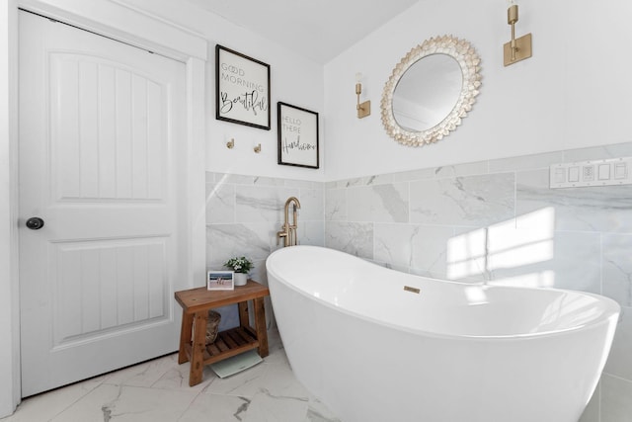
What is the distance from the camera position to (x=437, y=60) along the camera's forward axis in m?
1.61

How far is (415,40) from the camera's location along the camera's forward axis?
174 centimetres

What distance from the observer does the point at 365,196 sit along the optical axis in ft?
6.75

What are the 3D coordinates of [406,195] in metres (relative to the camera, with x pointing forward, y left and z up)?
(1.79, -0.59, 0.10)

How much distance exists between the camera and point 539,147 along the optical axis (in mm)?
1247

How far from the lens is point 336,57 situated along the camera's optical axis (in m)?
2.30

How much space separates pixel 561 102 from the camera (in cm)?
119

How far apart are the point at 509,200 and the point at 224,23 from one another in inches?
79.3

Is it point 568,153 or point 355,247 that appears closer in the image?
point 568,153

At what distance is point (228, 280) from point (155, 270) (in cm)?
44

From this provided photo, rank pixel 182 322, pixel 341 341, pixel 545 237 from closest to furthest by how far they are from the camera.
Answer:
pixel 341 341 < pixel 545 237 < pixel 182 322

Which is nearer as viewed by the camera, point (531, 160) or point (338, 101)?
point (531, 160)

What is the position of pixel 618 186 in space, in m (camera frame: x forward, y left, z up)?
(1.06, -1.16, 0.09)

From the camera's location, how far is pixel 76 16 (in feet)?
4.42

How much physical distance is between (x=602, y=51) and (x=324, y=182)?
175cm

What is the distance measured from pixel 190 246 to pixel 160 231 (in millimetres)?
188

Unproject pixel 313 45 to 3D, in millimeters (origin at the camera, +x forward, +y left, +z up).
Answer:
(2156, 19, 1289)

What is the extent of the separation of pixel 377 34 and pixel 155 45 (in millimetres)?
1452

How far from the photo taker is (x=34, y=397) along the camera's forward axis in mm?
1299

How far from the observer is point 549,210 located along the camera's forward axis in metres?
1.22

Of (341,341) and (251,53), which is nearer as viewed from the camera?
(341,341)

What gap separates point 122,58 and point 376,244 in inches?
74.7

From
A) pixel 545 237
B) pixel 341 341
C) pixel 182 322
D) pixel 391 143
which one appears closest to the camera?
pixel 341 341
